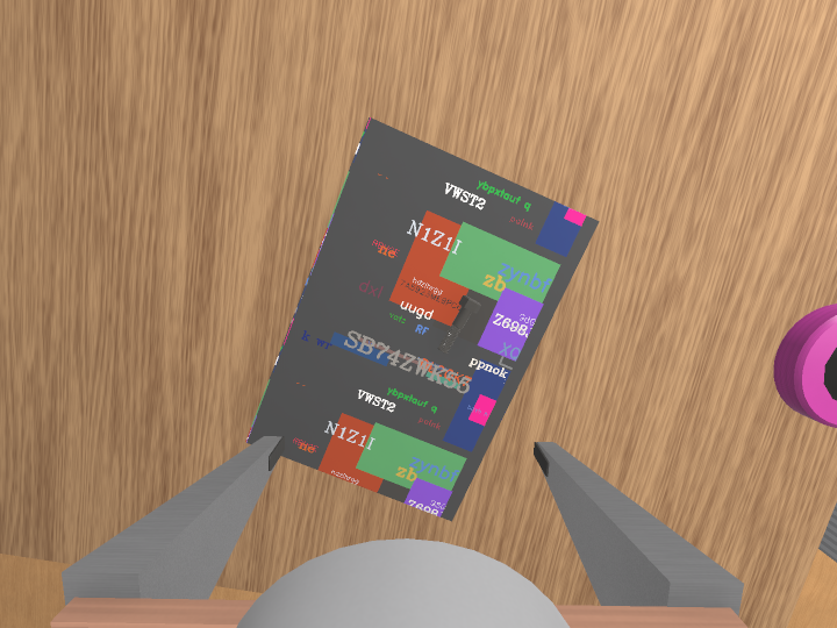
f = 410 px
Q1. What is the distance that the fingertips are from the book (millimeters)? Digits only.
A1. 133

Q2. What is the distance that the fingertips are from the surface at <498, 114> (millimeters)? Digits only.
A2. 227

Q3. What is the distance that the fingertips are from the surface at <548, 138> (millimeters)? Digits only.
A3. 227

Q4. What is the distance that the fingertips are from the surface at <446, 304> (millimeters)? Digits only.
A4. 136

